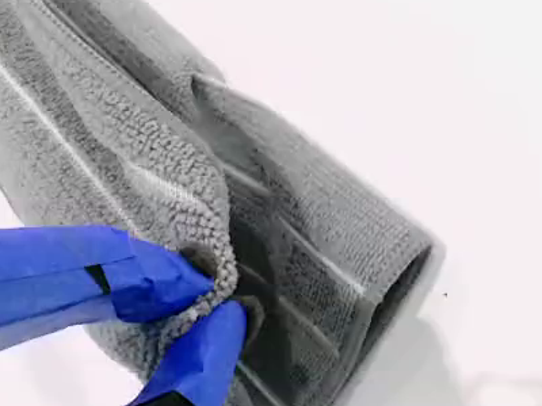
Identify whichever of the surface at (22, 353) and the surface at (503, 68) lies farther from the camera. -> The surface at (22, 353)
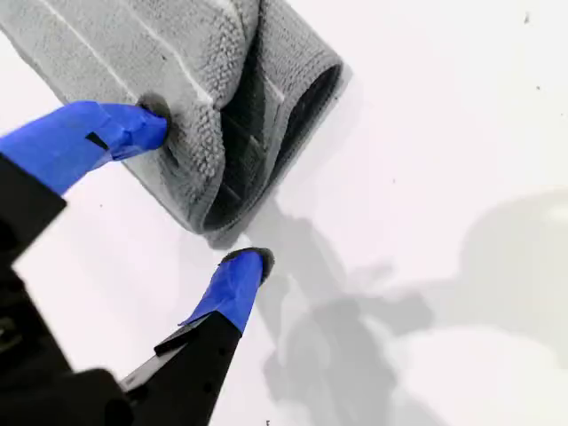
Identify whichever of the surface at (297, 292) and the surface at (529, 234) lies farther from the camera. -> The surface at (297, 292)
